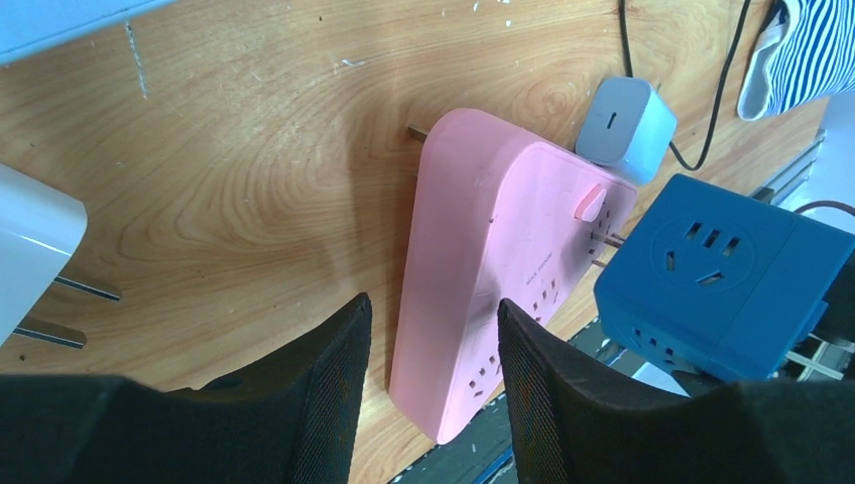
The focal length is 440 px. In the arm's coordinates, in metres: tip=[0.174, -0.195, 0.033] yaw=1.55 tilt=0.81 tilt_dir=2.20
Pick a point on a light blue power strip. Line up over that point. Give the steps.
Light blue power strip: pixel (39, 22)
Spot straight below the gripper: (433, 300)
Gap right in the image: about -0.082 m
Gap up in the image: about 0.081 m
Image right, in the arm's axes = (cos(yaw), sin(yaw)) = (cos(1.55), sin(1.55)) = (0.021, 1.000)
Image up, in the arm's axes = (-sin(yaw), cos(yaw)) = (-1.000, 0.021)
Move = gap right * image right + gap up * image up = -0.082 * (0.021, 1.000) + 0.081 * (-1.000, 0.021) = (-0.083, -0.080) m
Target = tip + move = (0.174, -0.195) + (-0.083, -0.080) = (0.091, -0.275) m
Distance to move = sqrt((-0.083)^2 + (-0.080)^2) = 0.115 m
Lined up to begin with (within 0.02 m)? 0.115 >= 0.02, so no
